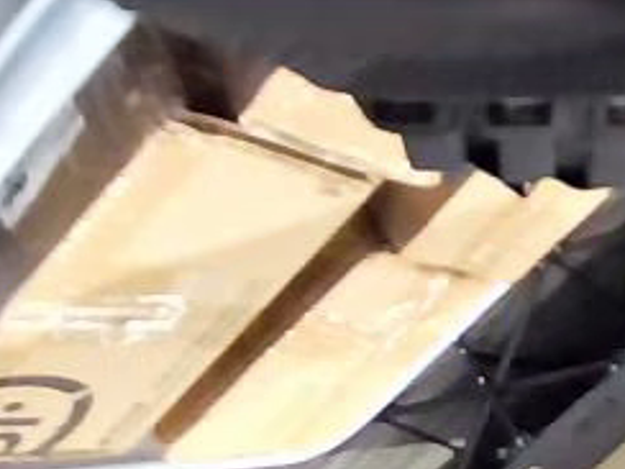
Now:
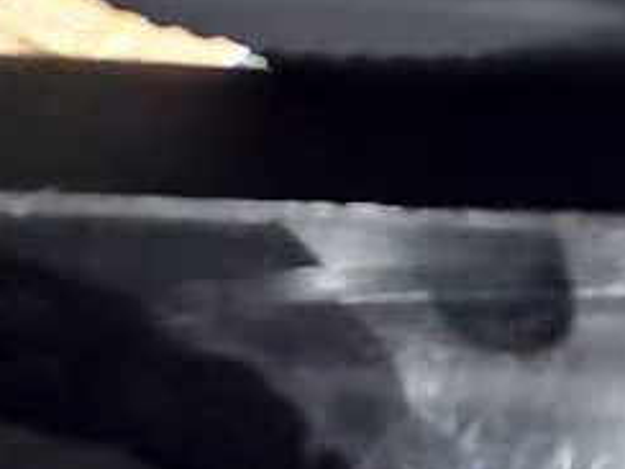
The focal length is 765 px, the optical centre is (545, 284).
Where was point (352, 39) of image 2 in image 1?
on the gripper
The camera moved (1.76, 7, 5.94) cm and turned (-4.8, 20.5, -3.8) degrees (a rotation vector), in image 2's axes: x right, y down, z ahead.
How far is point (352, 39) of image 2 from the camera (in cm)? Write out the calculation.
Match in image 1: it moves with the camera, so can't triangulate
Depth ≈ 6.8 cm
